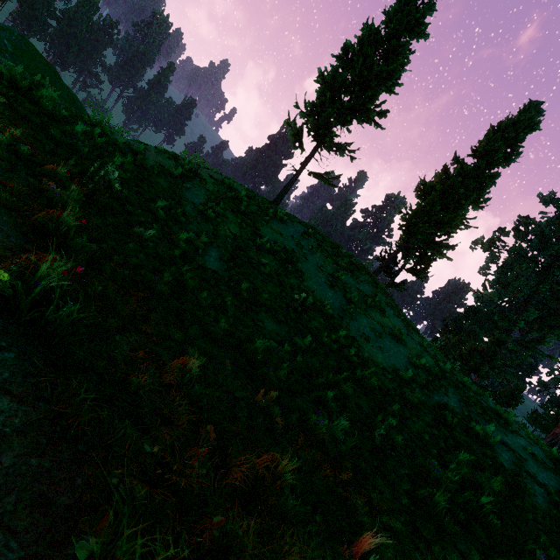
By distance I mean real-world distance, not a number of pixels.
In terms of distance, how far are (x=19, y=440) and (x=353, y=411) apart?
551 cm

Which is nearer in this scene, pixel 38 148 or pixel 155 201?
pixel 38 148

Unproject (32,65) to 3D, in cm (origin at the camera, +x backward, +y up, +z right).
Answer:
(-1027, 788, -906)

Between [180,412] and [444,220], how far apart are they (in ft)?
69.7

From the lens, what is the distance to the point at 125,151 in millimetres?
9852

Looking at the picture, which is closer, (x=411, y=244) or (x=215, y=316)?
(x=215, y=316)

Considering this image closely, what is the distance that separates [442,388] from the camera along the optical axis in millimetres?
9898

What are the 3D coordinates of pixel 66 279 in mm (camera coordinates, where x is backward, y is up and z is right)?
(-2264, 4, -1730)

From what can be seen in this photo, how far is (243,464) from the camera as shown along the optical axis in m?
1.99

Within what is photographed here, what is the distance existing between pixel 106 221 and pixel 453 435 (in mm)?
9489

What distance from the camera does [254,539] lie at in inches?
57.2

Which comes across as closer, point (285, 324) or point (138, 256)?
point (138, 256)

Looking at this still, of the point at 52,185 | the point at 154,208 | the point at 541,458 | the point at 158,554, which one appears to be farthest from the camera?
the point at 541,458

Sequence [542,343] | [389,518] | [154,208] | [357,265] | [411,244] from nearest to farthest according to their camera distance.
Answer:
1. [389,518]
2. [154,208]
3. [357,265]
4. [411,244]
5. [542,343]

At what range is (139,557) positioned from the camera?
1146 mm

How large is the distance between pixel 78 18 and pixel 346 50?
311 feet

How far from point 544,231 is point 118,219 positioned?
6592 centimetres

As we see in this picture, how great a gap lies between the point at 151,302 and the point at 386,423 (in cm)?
487

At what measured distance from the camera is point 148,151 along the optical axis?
11.8 m

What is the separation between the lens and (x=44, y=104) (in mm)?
6137

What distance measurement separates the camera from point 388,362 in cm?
964

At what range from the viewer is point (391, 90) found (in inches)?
659

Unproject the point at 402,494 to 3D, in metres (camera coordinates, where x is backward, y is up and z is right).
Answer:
(-3.90, -2.99, 1.70)
